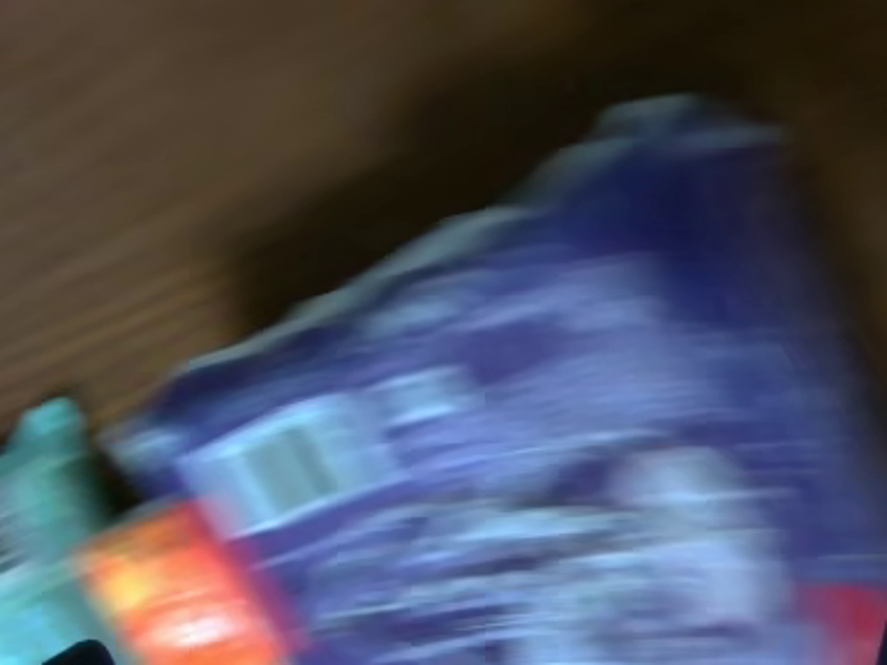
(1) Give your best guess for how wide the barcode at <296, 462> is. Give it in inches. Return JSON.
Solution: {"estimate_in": 0.8}
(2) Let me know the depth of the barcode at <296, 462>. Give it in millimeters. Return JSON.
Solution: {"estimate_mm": 140}
